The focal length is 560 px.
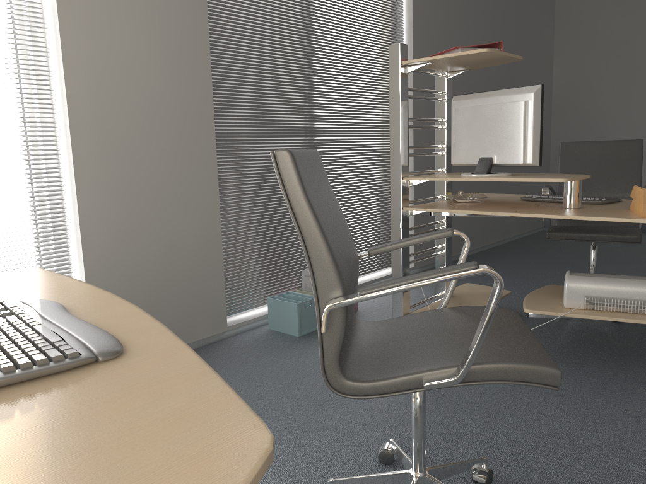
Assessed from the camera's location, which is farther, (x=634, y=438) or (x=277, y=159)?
(x=634, y=438)

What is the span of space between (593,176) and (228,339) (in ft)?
8.18

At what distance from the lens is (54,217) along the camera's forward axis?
2.51m

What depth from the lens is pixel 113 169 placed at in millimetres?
2636

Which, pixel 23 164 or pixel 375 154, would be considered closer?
pixel 23 164

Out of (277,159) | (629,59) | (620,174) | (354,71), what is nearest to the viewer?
(277,159)

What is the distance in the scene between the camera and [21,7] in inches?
95.7

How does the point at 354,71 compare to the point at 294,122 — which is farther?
the point at 354,71

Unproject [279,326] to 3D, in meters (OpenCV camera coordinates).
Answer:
(-0.26, 0.49, 3.28)

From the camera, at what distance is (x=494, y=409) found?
7.31 ft

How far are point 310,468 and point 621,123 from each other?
597cm

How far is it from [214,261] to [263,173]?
0.66 meters

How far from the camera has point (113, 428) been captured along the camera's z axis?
2.11 ft

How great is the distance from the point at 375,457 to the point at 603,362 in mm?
1392

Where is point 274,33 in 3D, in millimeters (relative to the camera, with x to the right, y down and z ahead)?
(-295, -1273, 3417)

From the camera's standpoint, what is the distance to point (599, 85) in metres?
6.39

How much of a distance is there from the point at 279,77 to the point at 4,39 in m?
1.54

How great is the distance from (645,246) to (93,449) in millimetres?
6046

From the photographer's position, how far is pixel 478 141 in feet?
9.27

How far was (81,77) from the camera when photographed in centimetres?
249

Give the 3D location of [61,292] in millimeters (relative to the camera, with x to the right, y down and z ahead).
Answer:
(-615, 118, 1316)

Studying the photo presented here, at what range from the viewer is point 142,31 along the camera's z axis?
2691 millimetres

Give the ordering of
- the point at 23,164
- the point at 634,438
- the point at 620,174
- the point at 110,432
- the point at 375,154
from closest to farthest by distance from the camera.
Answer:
the point at 110,432 < the point at 634,438 < the point at 23,164 < the point at 620,174 < the point at 375,154
